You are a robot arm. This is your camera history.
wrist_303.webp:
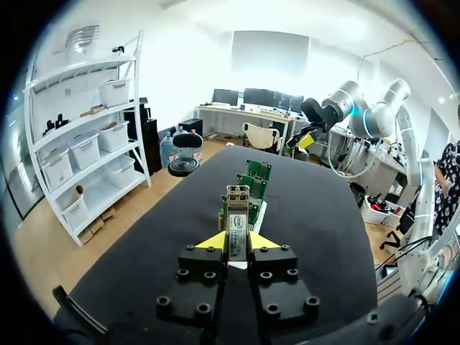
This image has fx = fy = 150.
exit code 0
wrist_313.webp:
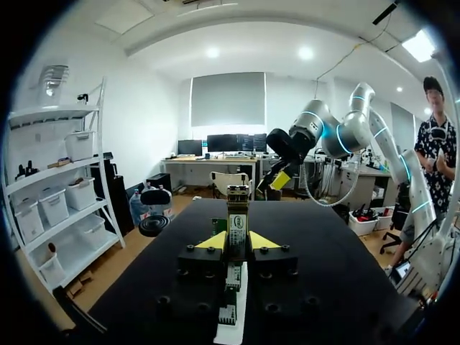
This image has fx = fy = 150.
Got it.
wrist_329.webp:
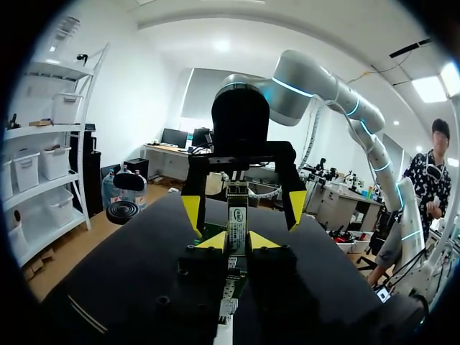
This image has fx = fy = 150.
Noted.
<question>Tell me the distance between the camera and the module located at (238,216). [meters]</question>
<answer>~0.11 metres</answer>
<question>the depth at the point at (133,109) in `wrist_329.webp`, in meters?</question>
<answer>~1.88 metres</answer>
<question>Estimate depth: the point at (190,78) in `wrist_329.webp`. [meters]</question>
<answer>~2.79 metres</answer>
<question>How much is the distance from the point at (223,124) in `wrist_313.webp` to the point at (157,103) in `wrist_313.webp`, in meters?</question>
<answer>~1.47 metres</answer>
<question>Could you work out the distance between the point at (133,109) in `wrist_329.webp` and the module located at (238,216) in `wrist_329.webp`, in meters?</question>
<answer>~2.68 metres</answer>
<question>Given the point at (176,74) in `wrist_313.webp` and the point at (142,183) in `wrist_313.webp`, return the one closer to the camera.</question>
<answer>the point at (142,183) in `wrist_313.webp`</answer>
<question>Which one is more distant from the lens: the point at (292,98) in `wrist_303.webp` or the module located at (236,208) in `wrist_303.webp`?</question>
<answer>the point at (292,98) in `wrist_303.webp`</answer>
